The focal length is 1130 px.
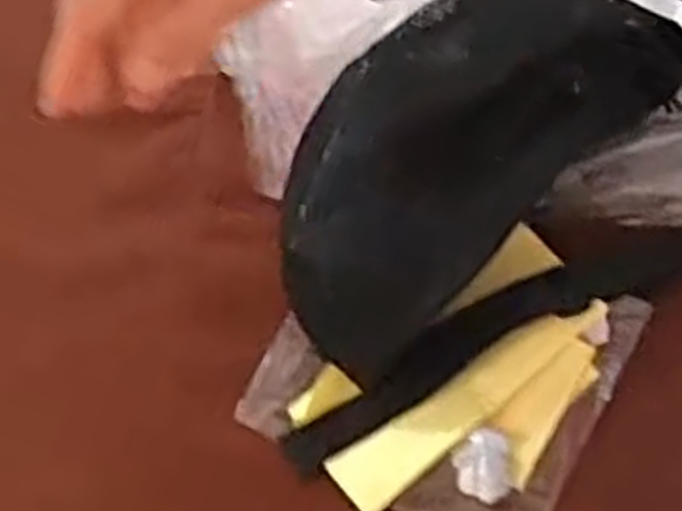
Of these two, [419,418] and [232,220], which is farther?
[232,220]

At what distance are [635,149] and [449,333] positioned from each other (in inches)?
5.97

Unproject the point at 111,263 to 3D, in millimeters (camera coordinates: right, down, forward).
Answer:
(-136, 4, 697)

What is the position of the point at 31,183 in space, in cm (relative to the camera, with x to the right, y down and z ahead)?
(-19.1, -4.6, 72.1)

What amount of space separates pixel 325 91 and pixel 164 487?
24.1 centimetres

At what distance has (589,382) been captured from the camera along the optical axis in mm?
601

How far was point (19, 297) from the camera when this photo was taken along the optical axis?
2.311 feet

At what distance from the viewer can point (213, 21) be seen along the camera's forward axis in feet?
1.332

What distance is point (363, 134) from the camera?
2.095ft

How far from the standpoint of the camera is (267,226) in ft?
2.187

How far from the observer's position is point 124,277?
0.693 m

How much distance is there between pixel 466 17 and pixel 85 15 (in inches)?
11.31

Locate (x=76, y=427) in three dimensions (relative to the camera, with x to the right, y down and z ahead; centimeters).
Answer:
(-14.9, 9.6, 67.1)

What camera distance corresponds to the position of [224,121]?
0.682 metres

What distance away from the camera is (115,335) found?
68.5 centimetres

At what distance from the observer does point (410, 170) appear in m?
0.641

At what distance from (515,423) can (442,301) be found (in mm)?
78

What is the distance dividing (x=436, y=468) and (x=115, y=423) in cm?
19.1

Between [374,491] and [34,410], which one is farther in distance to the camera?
[34,410]

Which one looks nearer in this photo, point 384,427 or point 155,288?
point 384,427

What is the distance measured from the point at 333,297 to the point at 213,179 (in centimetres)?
11.5
